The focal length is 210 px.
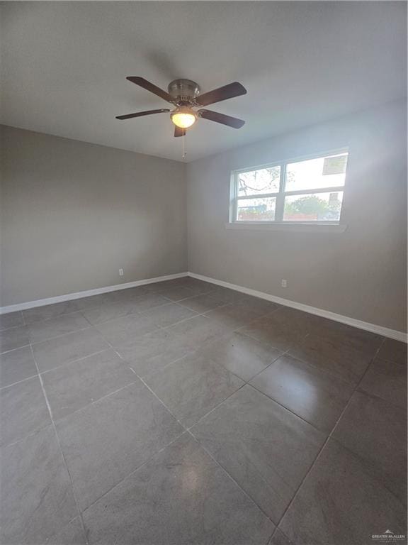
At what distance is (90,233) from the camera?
377 centimetres

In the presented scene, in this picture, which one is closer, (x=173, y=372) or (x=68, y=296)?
(x=173, y=372)

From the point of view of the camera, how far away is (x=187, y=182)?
4.84 meters

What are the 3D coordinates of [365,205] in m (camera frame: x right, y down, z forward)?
(1.91, -0.79, 2.53)

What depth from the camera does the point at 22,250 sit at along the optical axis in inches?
126

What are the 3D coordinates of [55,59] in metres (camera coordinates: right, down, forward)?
(-1.17, -1.68, 1.69)

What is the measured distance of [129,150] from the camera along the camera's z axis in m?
3.94

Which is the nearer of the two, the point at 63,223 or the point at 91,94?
the point at 91,94

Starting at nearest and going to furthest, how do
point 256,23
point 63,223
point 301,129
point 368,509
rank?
point 368,509 → point 256,23 → point 301,129 → point 63,223

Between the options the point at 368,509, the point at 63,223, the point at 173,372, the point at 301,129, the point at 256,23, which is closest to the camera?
the point at 368,509

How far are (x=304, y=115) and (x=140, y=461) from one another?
3608 mm

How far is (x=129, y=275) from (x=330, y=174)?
379 cm

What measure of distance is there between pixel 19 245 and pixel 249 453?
385cm

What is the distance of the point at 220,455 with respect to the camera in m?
1.25

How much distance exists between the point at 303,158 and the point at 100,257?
12.1 ft

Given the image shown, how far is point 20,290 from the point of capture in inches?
128

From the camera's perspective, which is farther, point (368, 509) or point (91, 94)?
point (91, 94)

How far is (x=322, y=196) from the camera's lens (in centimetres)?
289

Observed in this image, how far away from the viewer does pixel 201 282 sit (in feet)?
15.5

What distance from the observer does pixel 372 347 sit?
2.31m

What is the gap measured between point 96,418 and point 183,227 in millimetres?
4089

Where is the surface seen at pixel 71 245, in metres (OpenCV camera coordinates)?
(-2.24, -0.46, 3.61)

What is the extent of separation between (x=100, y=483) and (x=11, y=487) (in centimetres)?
44
